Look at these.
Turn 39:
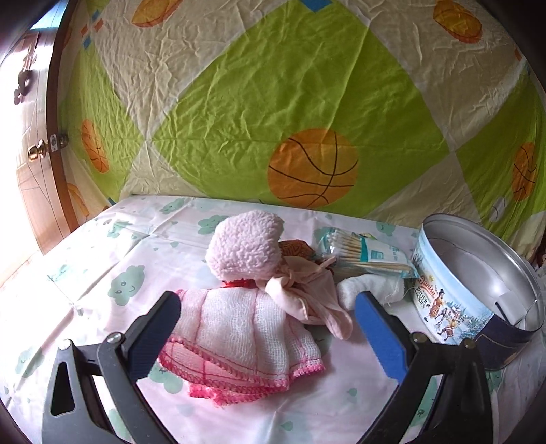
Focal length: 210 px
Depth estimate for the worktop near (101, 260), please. 9.4 in
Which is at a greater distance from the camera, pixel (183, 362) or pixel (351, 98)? Pixel (351, 98)
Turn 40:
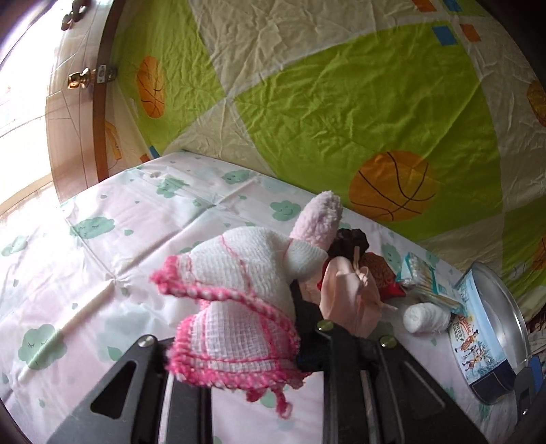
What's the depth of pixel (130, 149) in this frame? 19.9 in
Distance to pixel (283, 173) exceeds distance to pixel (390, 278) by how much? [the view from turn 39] 5.5 in
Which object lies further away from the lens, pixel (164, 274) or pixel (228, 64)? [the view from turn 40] Pixel (228, 64)
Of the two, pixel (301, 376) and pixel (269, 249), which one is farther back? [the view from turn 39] Pixel (269, 249)
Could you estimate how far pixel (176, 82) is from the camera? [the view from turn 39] 10.3 in
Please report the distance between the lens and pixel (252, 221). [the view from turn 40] 10.9 in
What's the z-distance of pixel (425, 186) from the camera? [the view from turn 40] 10.2 in
